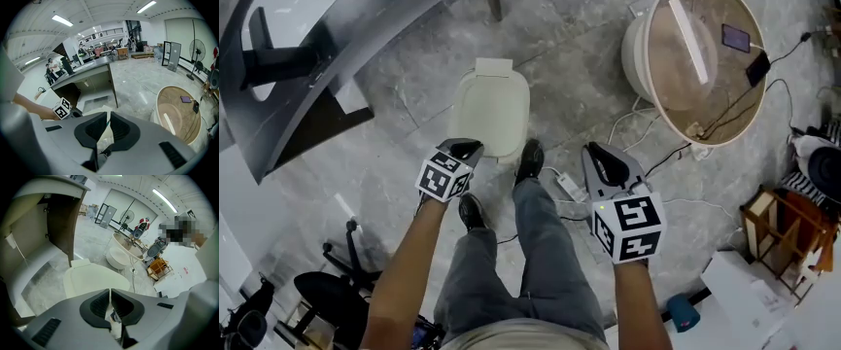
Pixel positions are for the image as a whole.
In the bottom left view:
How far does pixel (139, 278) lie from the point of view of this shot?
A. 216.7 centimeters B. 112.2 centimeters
B.
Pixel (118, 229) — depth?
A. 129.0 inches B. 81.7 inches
A.
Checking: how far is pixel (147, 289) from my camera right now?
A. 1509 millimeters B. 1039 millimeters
B.
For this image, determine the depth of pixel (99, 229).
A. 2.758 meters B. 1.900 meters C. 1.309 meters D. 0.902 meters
B.
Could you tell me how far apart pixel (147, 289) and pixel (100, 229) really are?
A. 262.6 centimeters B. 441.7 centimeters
A.
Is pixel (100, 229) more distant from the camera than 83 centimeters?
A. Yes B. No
A.
